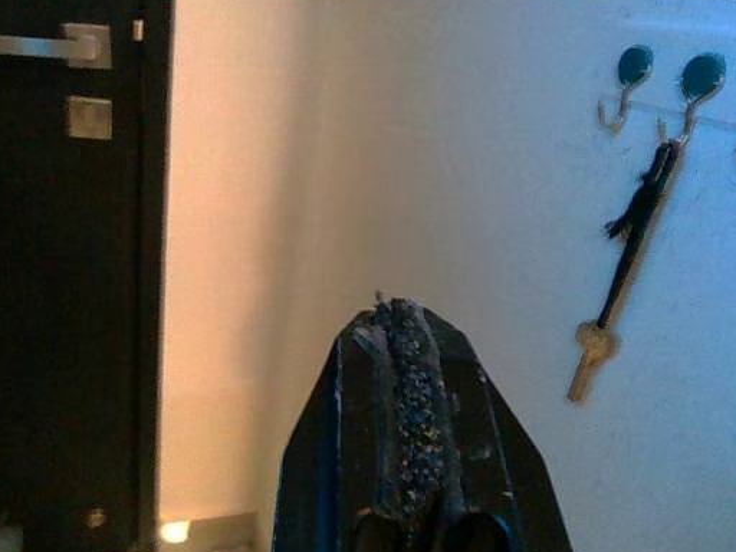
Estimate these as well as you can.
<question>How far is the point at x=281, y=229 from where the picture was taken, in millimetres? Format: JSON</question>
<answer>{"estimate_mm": 848}</answer>
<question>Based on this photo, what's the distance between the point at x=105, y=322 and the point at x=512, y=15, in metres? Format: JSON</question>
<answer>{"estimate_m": 0.706}</answer>
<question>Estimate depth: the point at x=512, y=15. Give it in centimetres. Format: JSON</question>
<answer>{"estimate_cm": 40.4}</answer>
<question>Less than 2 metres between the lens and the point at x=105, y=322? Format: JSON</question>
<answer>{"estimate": true}</answer>
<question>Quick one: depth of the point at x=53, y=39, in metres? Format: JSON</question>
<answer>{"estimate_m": 0.676}</answer>
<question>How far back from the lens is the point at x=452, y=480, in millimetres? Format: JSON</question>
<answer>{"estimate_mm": 72}</answer>
